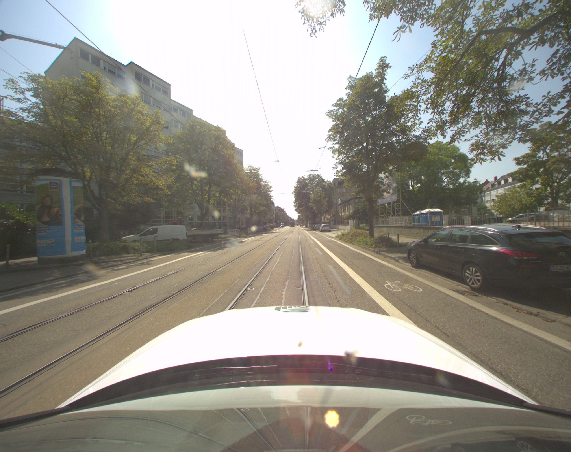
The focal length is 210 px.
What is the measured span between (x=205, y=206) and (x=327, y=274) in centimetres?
2366

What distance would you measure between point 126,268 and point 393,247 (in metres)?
13.3

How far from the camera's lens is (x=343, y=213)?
231 ft

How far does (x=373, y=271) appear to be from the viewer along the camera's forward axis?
6.96 meters

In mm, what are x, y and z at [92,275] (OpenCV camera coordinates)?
(-7345, 1850, 7972)

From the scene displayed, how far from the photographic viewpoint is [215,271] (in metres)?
7.37

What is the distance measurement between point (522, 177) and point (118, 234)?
51.9m

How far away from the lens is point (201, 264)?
28.8 ft

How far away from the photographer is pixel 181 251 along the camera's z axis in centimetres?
1515

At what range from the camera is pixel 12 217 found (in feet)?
39.4

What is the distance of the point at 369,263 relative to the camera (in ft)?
27.2

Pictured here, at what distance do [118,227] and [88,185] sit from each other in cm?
1061

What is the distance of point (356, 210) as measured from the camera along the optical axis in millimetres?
50660

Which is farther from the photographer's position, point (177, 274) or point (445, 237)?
point (177, 274)

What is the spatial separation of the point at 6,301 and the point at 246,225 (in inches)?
2759

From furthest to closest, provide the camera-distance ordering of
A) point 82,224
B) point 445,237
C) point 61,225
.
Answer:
point 82,224 > point 61,225 > point 445,237

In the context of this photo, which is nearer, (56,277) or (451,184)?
(56,277)

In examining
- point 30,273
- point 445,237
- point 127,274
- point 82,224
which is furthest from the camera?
point 82,224

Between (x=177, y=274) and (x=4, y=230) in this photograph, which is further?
(x=4, y=230)

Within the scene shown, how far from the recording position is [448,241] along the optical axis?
604 cm

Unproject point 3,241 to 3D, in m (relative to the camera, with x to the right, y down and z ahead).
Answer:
(-15.18, 0.88, 11.36)

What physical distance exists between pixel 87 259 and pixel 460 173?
4362cm

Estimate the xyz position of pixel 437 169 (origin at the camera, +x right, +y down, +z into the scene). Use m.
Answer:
(22.24, -8.22, 32.04)
